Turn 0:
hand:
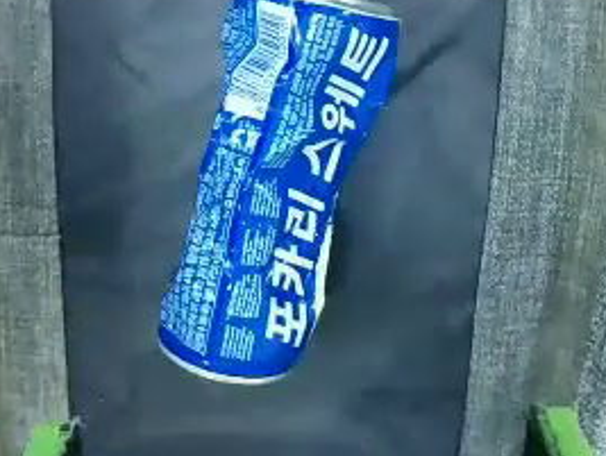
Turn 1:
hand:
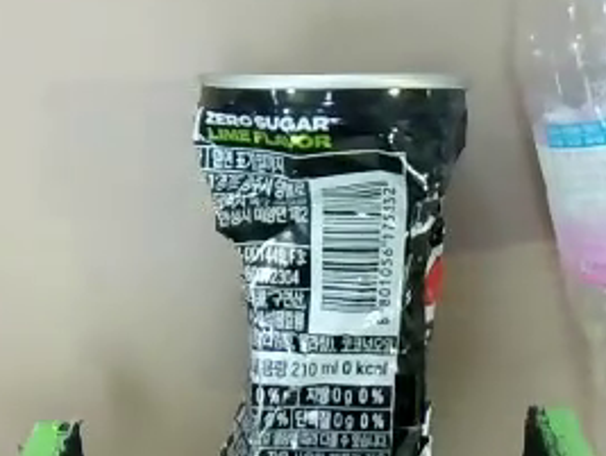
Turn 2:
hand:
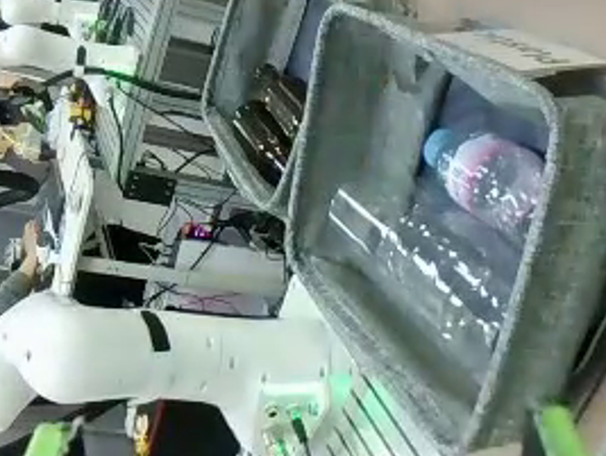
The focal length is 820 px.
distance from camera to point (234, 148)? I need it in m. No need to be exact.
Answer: 0.90 m
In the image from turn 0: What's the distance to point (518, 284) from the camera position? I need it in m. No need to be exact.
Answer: 0.29 m
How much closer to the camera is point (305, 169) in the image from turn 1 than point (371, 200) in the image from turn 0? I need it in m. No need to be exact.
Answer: 0.15 m
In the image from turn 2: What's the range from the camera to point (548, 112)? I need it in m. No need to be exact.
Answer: 0.38 m
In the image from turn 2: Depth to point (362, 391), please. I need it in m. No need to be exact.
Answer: 0.95 m
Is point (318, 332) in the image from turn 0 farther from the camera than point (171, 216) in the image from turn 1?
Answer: yep
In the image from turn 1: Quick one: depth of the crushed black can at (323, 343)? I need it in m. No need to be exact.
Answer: 0.14 m
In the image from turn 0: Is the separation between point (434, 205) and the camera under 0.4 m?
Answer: yep
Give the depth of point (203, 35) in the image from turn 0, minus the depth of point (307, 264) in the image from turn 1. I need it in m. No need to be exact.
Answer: 0.13 m
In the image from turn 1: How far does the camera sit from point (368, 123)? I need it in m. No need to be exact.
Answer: 0.13 m
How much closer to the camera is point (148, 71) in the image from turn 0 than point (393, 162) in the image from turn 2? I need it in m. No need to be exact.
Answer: 0.39 m
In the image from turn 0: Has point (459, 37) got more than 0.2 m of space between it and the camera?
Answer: yep
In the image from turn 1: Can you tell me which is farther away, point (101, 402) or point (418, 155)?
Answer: point (101, 402)
